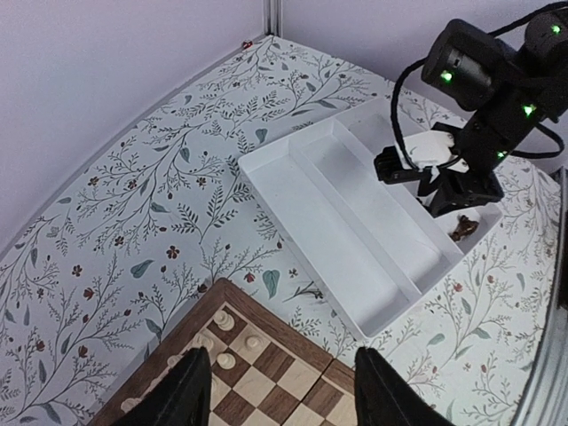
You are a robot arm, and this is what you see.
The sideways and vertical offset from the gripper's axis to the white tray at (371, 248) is 10.1 cm to the right and 9.7 cm down.
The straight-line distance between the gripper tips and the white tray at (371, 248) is 26.2 cm.
